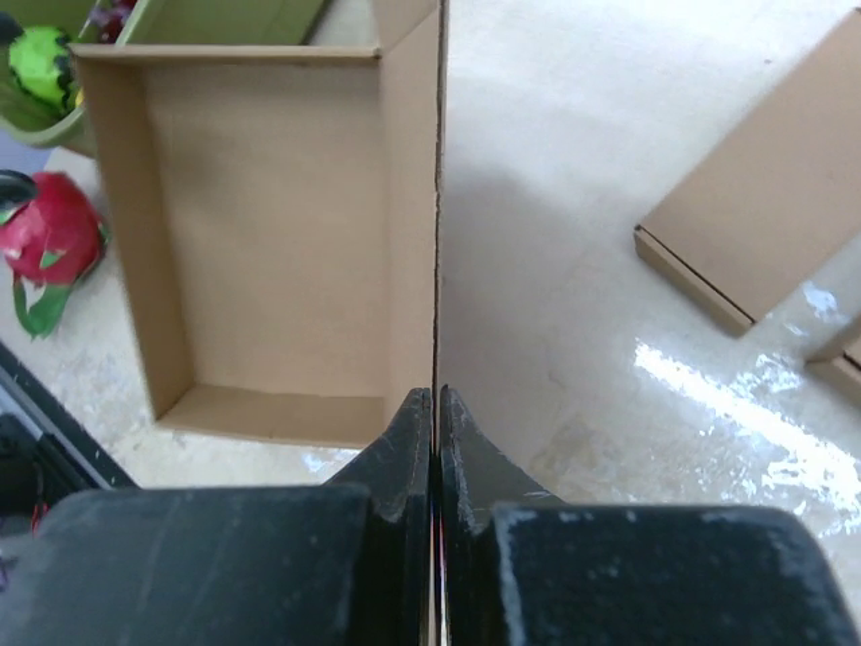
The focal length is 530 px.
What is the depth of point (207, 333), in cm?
41.1
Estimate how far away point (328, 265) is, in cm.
37.3
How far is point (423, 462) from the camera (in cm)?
8.9
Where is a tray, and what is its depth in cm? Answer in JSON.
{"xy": [269, 229], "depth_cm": 37.0}
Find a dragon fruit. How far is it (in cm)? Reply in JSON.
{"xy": [47, 236], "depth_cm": 53.5}
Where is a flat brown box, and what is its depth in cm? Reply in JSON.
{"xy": [767, 202], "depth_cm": 31.0}
